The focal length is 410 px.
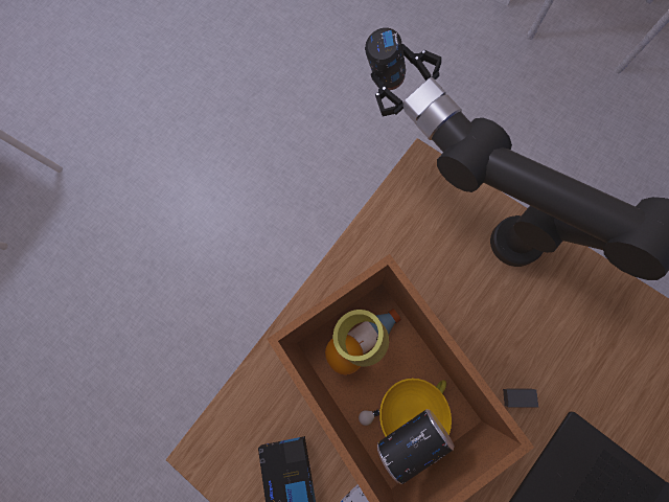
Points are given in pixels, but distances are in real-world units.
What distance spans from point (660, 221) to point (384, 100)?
1307 mm

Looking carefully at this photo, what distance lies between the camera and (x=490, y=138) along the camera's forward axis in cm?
66.7

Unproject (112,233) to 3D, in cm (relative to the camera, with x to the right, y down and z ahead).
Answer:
(-89.9, -7.0, 166.2)

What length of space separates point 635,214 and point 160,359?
1504 millimetres

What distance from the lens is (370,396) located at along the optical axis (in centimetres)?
87.9

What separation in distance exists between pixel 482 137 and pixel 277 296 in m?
1.06

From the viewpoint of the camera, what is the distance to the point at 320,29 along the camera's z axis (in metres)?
1.83

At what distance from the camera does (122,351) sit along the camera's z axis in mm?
1548

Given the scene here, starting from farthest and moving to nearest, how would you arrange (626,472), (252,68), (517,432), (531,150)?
1. (252,68)
2. (531,150)
3. (626,472)
4. (517,432)

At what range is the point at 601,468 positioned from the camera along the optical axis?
0.81 metres

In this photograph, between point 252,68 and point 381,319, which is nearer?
point 381,319

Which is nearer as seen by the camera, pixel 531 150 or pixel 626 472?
pixel 626 472

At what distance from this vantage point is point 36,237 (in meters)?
1.68

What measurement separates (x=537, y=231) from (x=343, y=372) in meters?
0.44

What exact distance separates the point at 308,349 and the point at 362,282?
26.9 cm

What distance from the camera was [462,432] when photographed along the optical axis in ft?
2.79

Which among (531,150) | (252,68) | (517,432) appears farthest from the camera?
(252,68)

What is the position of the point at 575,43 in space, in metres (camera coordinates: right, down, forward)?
(1.016, -0.875, 1.733)

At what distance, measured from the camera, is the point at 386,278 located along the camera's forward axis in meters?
0.83

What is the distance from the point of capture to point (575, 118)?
1.65 meters

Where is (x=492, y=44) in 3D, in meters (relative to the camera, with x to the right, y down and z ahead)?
(0.677, -0.883, 1.756)

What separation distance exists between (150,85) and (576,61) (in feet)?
6.00

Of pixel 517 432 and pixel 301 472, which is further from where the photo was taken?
pixel 301 472
